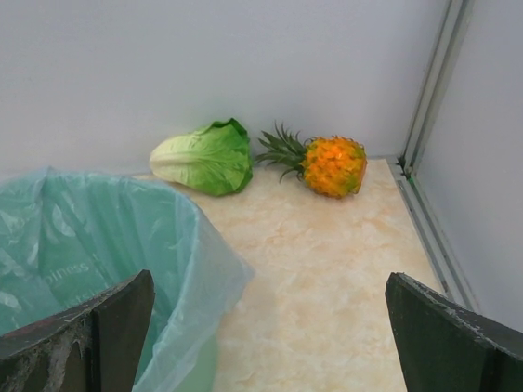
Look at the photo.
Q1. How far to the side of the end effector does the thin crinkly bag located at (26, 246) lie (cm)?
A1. Left 22.8 centimeters.

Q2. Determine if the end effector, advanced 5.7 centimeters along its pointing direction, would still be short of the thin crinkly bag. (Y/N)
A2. Y.

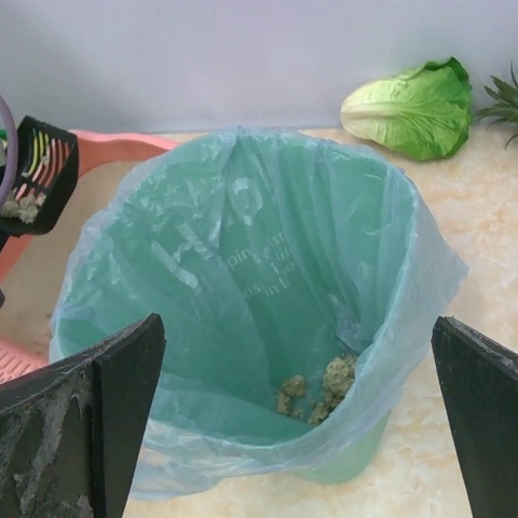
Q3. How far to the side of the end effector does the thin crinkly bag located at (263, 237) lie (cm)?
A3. Left 3.5 centimeters.

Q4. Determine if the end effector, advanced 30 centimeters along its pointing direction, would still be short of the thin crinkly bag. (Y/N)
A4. N.

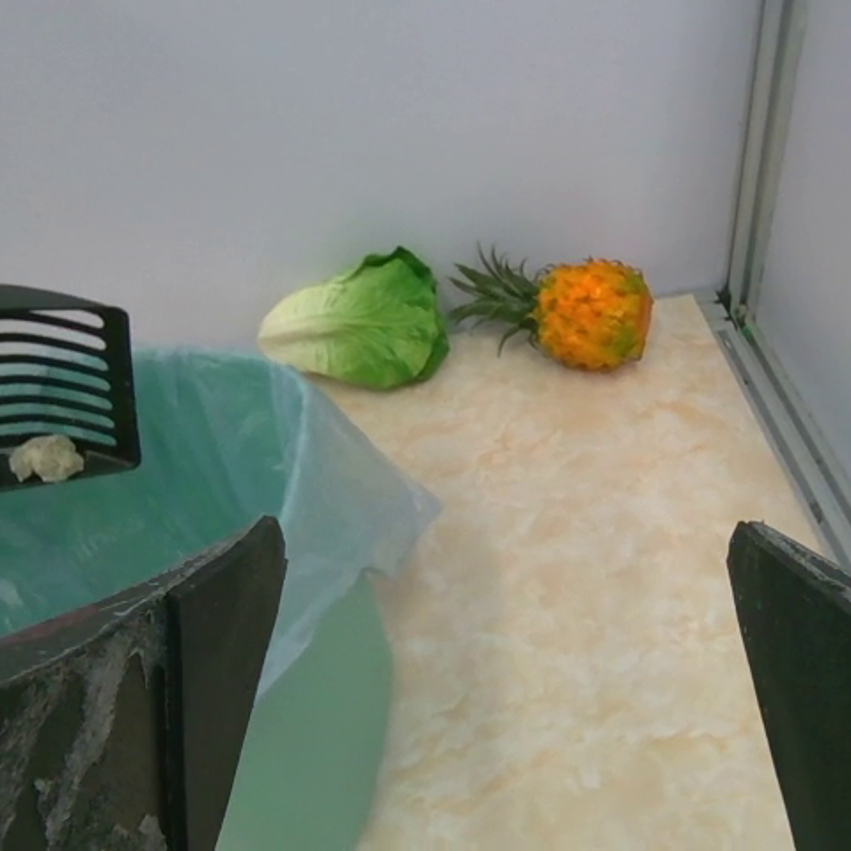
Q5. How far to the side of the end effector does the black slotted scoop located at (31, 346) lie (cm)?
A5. Left 21.3 centimeters.

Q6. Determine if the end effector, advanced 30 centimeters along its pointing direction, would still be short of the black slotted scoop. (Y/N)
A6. N.

